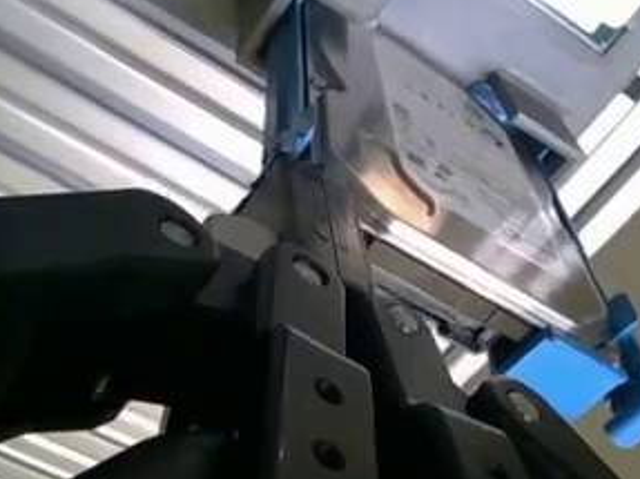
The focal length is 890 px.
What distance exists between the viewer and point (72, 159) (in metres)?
0.366

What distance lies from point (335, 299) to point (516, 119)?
230mm

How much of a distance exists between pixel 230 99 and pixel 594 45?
0.473 feet

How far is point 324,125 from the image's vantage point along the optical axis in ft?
0.760

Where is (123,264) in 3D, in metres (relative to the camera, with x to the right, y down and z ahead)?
(-0.022, 0.003, 0.099)

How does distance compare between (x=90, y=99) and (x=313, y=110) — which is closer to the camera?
(x=313, y=110)

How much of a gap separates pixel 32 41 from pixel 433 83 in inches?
6.10

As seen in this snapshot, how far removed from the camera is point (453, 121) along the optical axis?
0.301 metres

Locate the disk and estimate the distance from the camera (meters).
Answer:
[464,192], 0.257 meters

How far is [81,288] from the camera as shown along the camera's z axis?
0.316 ft

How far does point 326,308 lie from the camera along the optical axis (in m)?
0.115

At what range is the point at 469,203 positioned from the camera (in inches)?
9.85

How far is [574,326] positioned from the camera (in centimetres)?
23.3

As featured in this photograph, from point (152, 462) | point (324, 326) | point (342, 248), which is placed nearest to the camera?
point (152, 462)

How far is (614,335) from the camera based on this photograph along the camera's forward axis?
0.247 meters

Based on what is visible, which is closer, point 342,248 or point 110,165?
point 342,248

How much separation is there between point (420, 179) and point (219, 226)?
11.7cm

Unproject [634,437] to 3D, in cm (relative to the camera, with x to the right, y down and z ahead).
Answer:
(8.1, 5.2, 23.3)
